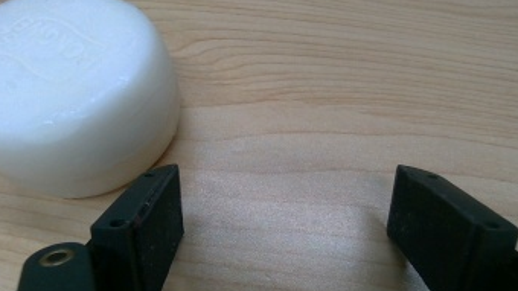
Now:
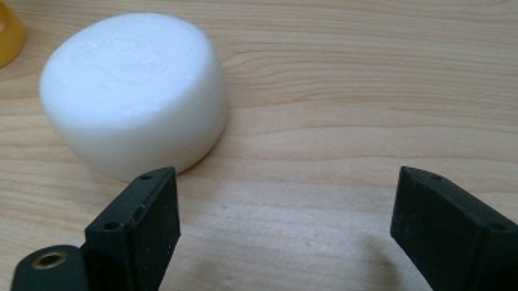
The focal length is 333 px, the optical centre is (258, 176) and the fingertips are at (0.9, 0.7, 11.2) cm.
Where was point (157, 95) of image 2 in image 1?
[84, 99]
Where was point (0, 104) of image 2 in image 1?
out of view
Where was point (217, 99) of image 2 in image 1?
[165, 99]
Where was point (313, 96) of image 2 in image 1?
[280, 95]
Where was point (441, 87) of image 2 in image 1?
[421, 89]
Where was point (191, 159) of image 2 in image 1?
[133, 172]
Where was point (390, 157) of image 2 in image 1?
[364, 171]
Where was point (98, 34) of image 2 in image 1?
[12, 14]
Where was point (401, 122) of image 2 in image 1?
[377, 129]
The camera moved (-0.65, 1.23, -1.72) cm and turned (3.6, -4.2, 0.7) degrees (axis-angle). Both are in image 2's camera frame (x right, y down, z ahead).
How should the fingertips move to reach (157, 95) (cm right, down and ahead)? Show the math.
In image 1: (84, 99)
Lens distortion: small
With the camera's turn undone = (84, 99) rotated by (-3.6, 4.2, -0.7) degrees = (115, 125)
Disparity in x = 115 − 157 = -42 px
Pixels from centre = 115 − 258 = -143 px
Depth = (focal length × move right − pixels from centre × move ahead) / disparity = (333 × (-0.65) − (-143) × (-1.72)) / (-42) = (-216.45 − 245.96) / (-42) = -462.41 / (-42) = 11.0 cm
Right of the camera = (x − centre x) × depth / focal length = (157 − 258) × 11.0 / 333 = -3.3 cm
Down from the camera = (y − centre y) × depth / focal length = (95 − 176) × 11.0 / 333 = -2.7 cm
From the fingertips = (right, down, depth) − fingertips = (-3.3, -2.7, 11.0) − (0.9, 0.7, 11.2) = (-4.2, -3.4, -0.2) cm
Between the fingers? no
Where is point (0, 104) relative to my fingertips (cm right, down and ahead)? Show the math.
In image 1: out of view, so can't triangulate
Depth by eye ≈ 16.2 cm
Right of the camera ≈ -12.7 cm
Down from the camera ≈ -3.6 cm
From the fingertips = (right, down, depth) − fingertips = (-12.7, -3.6, 16.2) − (0.9, 0.7, 11.2) = (-13.6, -4.3, 5.0) cm
Between the fingers? no
